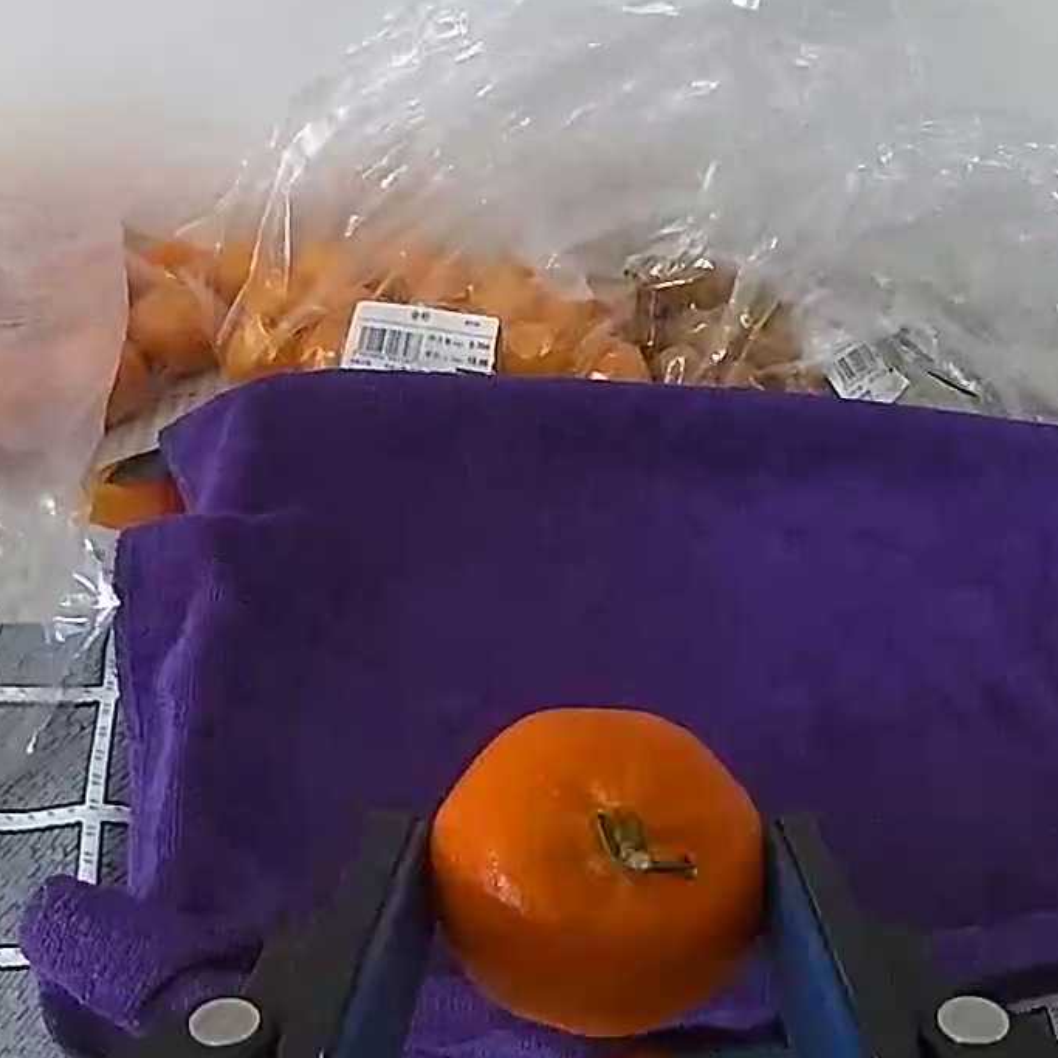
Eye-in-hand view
> Determine the physical width of the orange tangerine at (597, 868). (in inches) Tell me briefly.
The orange tangerine at (597, 868): about 1.5 inches.
> Depth check: which is nearer the camera, the purple towel at (688, 608) or the orange tangerine at (597, 868)? Tell me briefly.
The orange tangerine, I think.
